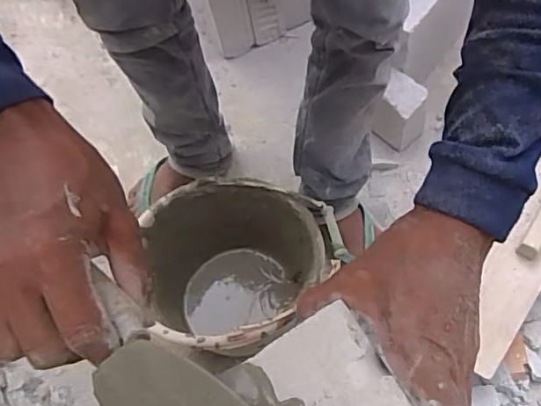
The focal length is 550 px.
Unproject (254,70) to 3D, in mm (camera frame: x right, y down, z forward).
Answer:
(-22, -274, 1226)

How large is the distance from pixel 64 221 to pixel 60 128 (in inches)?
2.59

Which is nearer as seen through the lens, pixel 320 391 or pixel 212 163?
pixel 320 391

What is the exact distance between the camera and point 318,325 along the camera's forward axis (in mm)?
303

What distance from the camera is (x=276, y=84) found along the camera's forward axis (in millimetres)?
1221

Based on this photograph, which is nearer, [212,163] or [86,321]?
[86,321]

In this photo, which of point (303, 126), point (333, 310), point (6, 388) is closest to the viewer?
point (333, 310)

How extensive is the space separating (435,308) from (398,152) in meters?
0.802

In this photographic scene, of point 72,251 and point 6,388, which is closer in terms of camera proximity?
point 72,251

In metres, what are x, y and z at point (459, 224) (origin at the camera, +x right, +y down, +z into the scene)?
(0.109, 0.012, 0.301)

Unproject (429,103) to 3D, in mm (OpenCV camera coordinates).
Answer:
(322, -198, 1082)

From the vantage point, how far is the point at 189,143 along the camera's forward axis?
0.955m

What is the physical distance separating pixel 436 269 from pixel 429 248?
0.044 feet

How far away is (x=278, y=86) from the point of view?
1.220 metres

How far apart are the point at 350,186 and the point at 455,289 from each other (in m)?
0.604

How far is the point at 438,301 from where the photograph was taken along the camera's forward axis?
289 millimetres

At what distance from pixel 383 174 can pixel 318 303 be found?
2.484 ft

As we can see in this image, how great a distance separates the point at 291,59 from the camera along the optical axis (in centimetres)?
122.9

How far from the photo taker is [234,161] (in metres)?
1.105

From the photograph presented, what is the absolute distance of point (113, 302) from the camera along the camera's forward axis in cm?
32.9

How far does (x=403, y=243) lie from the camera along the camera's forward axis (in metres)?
0.310

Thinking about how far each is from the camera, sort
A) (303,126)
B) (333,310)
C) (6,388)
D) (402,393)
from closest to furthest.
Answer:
(402,393) → (333,310) → (303,126) → (6,388)

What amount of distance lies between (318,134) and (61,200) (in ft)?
1.762
